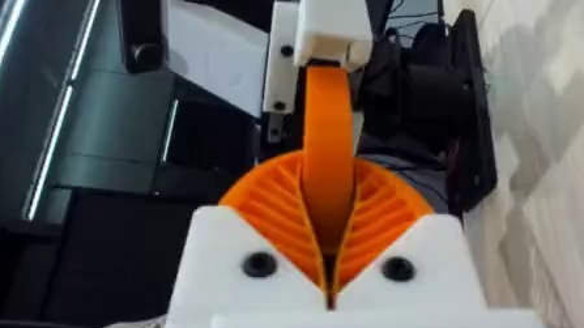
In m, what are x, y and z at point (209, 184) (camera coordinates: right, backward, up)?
(-0.514, -3.050, -0.128)

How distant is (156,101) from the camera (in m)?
3.106

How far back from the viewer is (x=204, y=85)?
34.2 centimetres

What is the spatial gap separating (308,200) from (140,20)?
0.742 feet

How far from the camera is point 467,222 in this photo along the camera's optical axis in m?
0.431

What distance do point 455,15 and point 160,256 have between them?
5.045 feet

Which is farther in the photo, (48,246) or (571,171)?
(48,246)

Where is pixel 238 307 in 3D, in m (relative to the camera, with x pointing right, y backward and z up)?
(-0.014, -0.127, -0.037)

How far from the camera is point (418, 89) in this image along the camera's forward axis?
1.367 ft

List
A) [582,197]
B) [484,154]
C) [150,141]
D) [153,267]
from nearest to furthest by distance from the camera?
[582,197]
[484,154]
[153,267]
[150,141]

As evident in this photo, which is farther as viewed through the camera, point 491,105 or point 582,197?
point 491,105

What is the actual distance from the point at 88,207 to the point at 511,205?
1.722 m

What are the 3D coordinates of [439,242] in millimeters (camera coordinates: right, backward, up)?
(45, -146, -24)

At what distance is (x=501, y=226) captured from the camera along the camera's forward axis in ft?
1.217

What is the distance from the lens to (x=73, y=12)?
2983 millimetres

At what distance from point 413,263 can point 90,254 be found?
5.943ft

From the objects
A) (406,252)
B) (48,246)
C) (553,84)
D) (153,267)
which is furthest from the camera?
(48,246)

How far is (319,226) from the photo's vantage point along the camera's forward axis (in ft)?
0.575

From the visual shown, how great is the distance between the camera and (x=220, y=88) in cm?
33.5

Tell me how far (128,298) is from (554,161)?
1686mm

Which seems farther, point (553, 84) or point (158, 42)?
point (158, 42)

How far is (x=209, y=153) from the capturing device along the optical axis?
3104 mm

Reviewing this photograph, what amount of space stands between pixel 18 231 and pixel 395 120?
2.227 metres
